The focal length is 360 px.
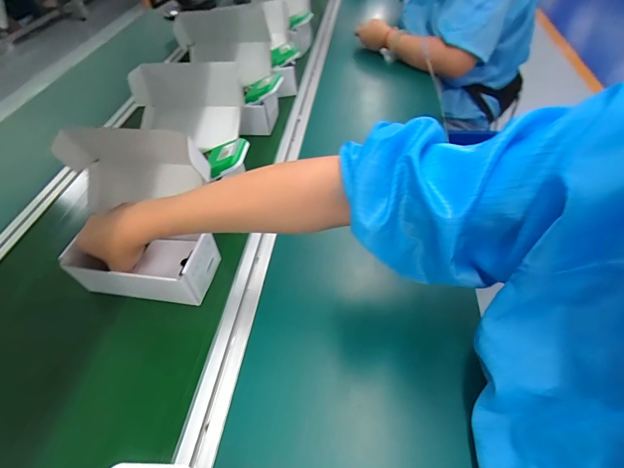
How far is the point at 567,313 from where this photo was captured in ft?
0.88

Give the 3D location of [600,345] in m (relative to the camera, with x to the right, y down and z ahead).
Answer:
(0.204, 0.079, 0.252)

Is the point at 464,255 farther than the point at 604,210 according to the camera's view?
Yes

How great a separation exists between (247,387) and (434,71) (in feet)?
3.06

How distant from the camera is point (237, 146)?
572 mm

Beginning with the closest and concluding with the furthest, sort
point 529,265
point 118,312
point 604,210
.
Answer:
point 604,210 → point 529,265 → point 118,312

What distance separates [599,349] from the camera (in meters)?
0.25

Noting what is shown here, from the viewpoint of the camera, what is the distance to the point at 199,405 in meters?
0.42

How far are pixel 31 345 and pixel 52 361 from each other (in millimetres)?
41

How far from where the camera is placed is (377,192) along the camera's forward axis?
1.071 feet

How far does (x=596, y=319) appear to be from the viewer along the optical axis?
253 mm

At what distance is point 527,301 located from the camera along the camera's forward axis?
0.28 m

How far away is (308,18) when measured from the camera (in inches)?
40.75

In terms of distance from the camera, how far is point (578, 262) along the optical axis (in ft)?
0.80

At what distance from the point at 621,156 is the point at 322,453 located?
44.0 centimetres

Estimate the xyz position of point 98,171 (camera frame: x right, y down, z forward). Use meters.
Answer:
(-0.312, -0.092, 0.520)

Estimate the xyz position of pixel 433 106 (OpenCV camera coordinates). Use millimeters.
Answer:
(383, -400, 1120)

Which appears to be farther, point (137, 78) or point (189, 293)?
point (137, 78)

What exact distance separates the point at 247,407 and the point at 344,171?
33.5 cm

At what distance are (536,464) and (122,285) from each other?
49.8 centimetres

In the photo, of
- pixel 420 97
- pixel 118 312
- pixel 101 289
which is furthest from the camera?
pixel 420 97

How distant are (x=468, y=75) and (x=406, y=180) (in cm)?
91.3

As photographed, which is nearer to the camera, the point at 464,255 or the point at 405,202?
the point at 405,202
